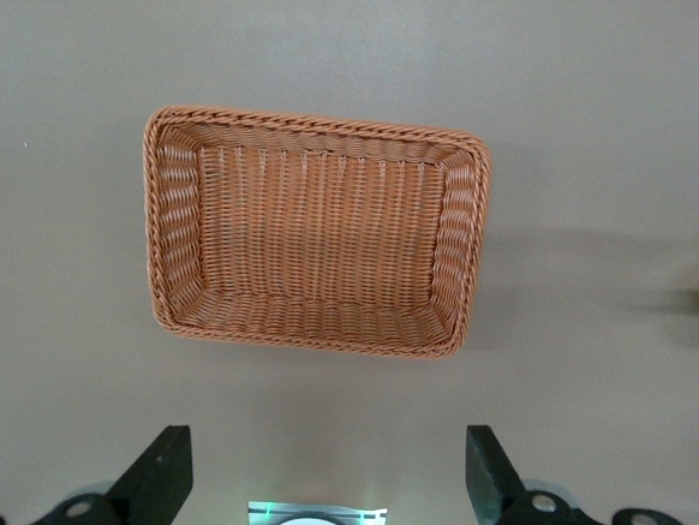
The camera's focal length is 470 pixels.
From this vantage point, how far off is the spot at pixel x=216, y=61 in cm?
Roughly 50 cm.
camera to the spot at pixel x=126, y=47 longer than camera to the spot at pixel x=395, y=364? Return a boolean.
False
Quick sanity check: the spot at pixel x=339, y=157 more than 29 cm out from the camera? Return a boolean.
True
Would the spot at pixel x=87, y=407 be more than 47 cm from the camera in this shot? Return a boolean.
True
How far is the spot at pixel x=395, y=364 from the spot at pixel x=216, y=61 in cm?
Roughly 41 cm.
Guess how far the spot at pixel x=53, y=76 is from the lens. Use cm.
Roughly 51 cm.
